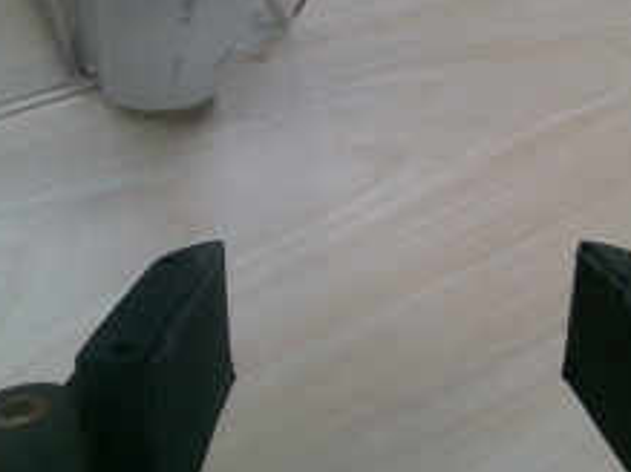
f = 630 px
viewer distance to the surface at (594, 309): 9 centimeters
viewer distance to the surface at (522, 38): 26 centimeters
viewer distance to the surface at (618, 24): 28 centimeters
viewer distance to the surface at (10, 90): 20 centimeters
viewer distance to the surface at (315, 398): 21 centimeters
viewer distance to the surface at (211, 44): 17 centimeters
